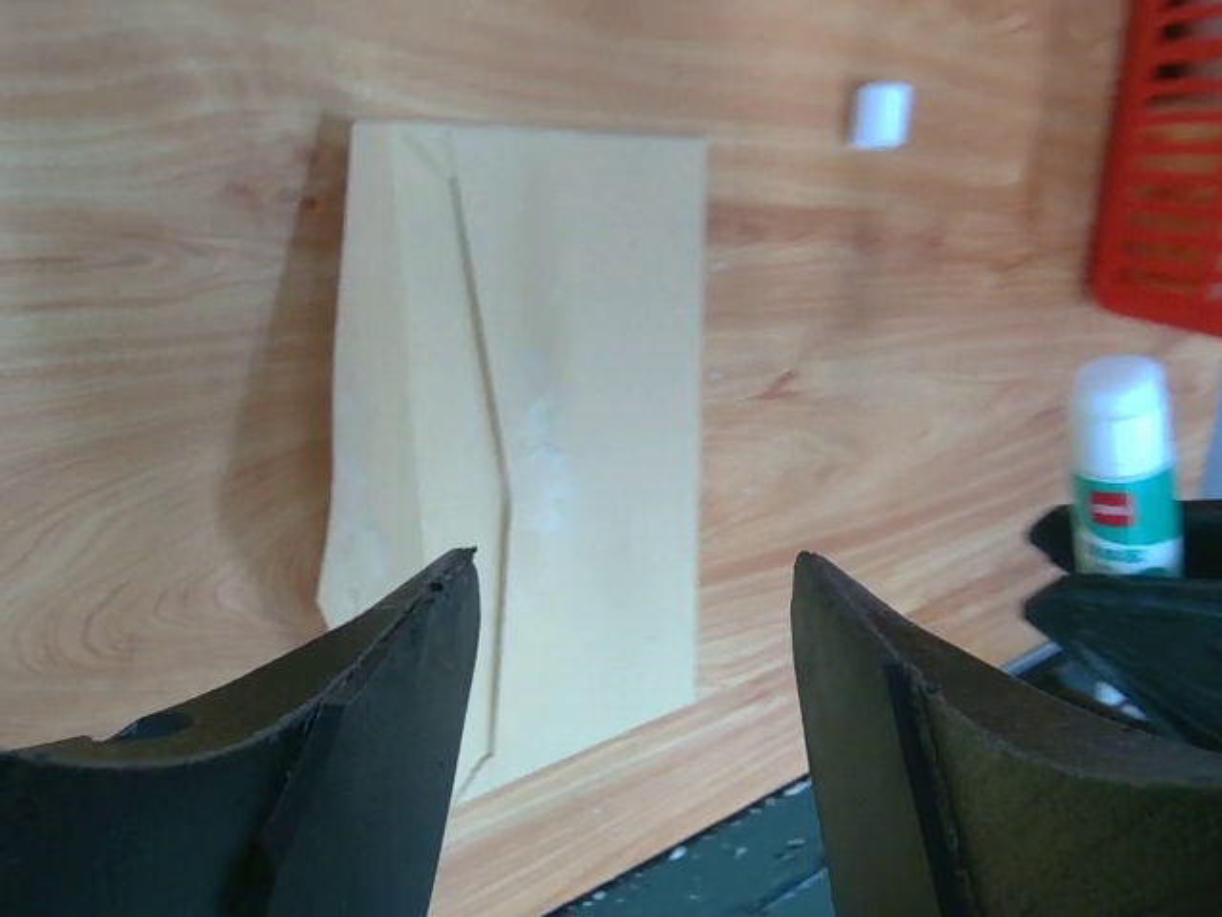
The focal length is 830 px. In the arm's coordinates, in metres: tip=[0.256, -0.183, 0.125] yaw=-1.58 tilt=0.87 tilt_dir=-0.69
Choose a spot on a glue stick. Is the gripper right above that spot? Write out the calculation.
Glue stick: pixel (1123, 457)
Where the gripper would land: (391, 442)
Gap right in the image ~ 0.084 m
Gap up in the image ~ 0.017 m
Image right, in the arm's axes = (cos(yaw), sin(yaw)) = (cos(-1.58), sin(-1.58)) = (-0.009, -1.000)
Image up, in the arm's axes = (-sin(yaw), cos(yaw)) = (1.000, -0.009)
Move = gap right * image right + gap up * image up = 0.084 * (-0.009, -1.000) + 0.017 * (1.000, -0.009) = (0.016, -0.084) m
New position = tip + move = (0.256, -0.183) + (0.016, -0.084) = (0.272, -0.267) m
Distance to move = sqrt(0.016**2 + (-0.084)**2) = 0.086 m
Lined up (within 0.02 m)? 0.086 >= 0.02, so no
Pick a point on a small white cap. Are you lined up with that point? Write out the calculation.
Small white cap: pixel (881, 113)
Where the gripper would land: (391, 442)
Gap right in the image ~ 0.190 m
Gap up in the image ~ 0.106 m
Image right, in the arm's axes = (cos(yaw), sin(yaw)) = (cos(-1.58), sin(-1.58)) = (-0.009, -1.000)
Image up, in the arm's axes = (-sin(yaw), cos(yaw)) = (1.000, -0.009)
Move = gap right * image right + gap up * image up = 0.190 * (-0.009, -1.000) + 0.106 * (1.000, -0.009) = (0.104, -0.191) m
New position = tip + move = (0.256, -0.183) + (0.104, -0.191) = (0.360, -0.374) m
Distance to move = sqrt(0.104**2 + (-0.191)**2) = 0.217 m
Lined up (within 0.02 m)? 0.217 >= 0.02, so no
